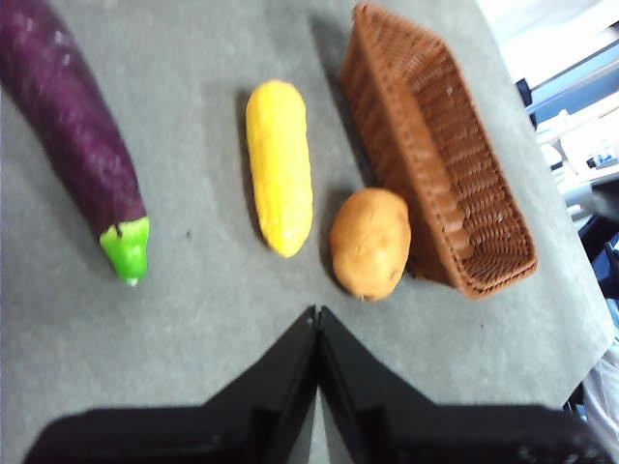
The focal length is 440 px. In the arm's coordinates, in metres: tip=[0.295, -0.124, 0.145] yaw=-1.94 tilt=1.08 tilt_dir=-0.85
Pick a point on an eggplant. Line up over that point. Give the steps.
Eggplant: pixel (48, 79)
Going straight down, the gripper lands at: (142, 391)
Gap right in the picture ≈ -0.087 m
Gap up in the picture ≈ 0.126 m
Picture right, in the arm's axes = (cos(yaw), sin(yaw)) = (cos(-1.94), sin(-1.94)) = (-0.361, -0.933)
Picture up, in the arm's axes = (-sin(yaw), cos(yaw)) = (0.933, -0.361)
Move = gap right * picture right + gap up * picture up = -0.087 * (-0.361, -0.933) + 0.126 * (0.933, -0.361) = (0.149, 0.036) m
Target = tip + move = (0.295, -0.124) + (0.149, 0.036) = (0.444, -0.088) m
Length of the move = sqrt(0.149^2 + 0.036^2) = 0.153 m
Lined up before moving (within 0.02 m)? 0.153 >= 0.02, so no
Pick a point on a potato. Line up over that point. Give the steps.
Potato: pixel (370, 231)
Going straight down, the gripper lands at: (142, 391)
Gap right in the picture ≈ 0.128 m
Gap up in the picture ≈ 0.121 m
Picture right, in the arm's axes = (cos(yaw), sin(yaw)) = (cos(-1.94), sin(-1.94)) = (-0.361, -0.933)
Picture up, in the arm's axes = (-sin(yaw), cos(yaw)) = (0.933, -0.361)
Move = gap right * picture right + gap up * picture up = 0.128 * (-0.361, -0.933) + 0.121 * (0.933, -0.361) = (0.067, -0.163) m
Target = tip + move = (0.295, -0.124) + (0.067, -0.163) = (0.362, -0.287) m
Length of the move = sqrt(0.067^2 + (-0.163)^2) = 0.176 m
Lined up before moving (within 0.02 m)? 0.176 >= 0.02, so no
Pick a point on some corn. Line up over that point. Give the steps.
Corn: pixel (276, 106)
Going straight down, the gripper lands at: (142, 391)
Gap right in the picture ≈ 0.040 m
Gap up in the picture ≈ 0.192 m
Picture right, in the arm's axes = (cos(yaw), sin(yaw)) = (cos(-1.94), sin(-1.94)) = (-0.361, -0.933)
Picture up, in the arm's axes = (-sin(yaw), cos(yaw)) = (0.933, -0.361)
Move = gap right * picture right + gap up * picture up = 0.040 * (-0.361, -0.933) + 0.192 * (0.933, -0.361) = (0.165, -0.107) m
Target = tip + move = (0.295, -0.124) + (0.165, -0.107) = (0.460, -0.231) m
Length of the move = sqrt(0.165^2 + (-0.107)^2) = 0.197 m
Lined up before moving (within 0.02 m)? 0.197 >= 0.02, so no
